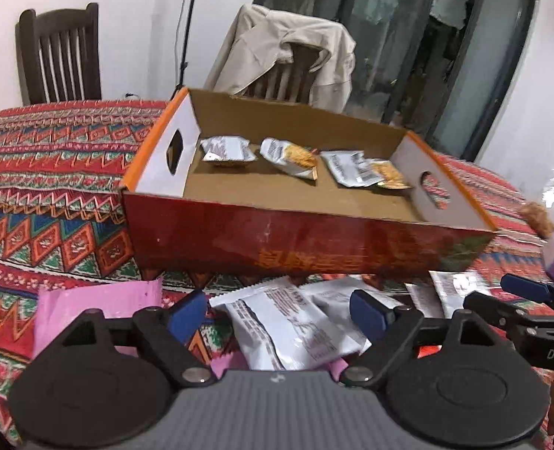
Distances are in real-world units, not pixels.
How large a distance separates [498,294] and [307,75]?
1038mm

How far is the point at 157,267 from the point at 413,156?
1.155ft

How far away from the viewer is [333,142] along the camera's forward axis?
0.375 metres

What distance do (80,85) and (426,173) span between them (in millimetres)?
985

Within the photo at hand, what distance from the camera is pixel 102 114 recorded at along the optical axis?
1.171ft

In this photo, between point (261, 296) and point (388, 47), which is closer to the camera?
point (261, 296)

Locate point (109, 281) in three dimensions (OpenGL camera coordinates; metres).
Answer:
(-0.119, -0.040, -0.169)

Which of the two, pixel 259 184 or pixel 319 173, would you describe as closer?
pixel 259 184

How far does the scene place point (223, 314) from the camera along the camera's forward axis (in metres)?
0.174

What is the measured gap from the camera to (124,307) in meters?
0.138

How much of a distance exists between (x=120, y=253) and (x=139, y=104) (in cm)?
33.9

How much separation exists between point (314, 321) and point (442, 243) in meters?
0.133

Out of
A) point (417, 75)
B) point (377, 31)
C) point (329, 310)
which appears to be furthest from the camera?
point (417, 75)

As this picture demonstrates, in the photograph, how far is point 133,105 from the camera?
0.400m

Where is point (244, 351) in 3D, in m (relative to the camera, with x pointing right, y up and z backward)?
(-0.018, -0.070, -0.140)

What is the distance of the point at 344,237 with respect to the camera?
18.2cm

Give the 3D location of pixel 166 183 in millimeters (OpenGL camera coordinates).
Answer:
(-88, 33, -208)

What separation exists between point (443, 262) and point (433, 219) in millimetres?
91

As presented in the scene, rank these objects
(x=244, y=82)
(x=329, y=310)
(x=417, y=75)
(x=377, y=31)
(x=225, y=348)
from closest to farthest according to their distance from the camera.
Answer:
(x=225, y=348) → (x=329, y=310) → (x=244, y=82) → (x=377, y=31) → (x=417, y=75)

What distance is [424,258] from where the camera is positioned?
22.0cm

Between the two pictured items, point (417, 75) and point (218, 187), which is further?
point (417, 75)

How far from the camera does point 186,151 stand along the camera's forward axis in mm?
277

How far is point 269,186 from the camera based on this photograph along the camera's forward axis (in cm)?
29.4
